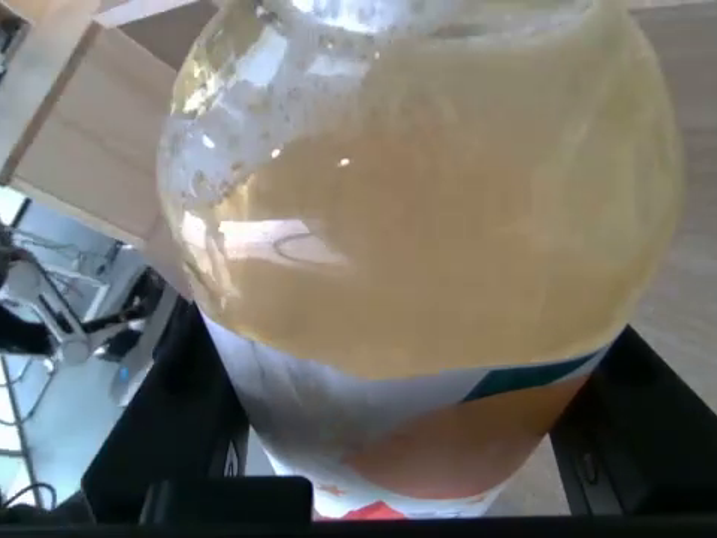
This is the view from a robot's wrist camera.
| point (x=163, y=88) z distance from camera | 33.7 inches |
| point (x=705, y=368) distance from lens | 11.8 inches |
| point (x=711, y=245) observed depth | 12.8 inches |
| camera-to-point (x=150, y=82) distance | 33.3 inches |
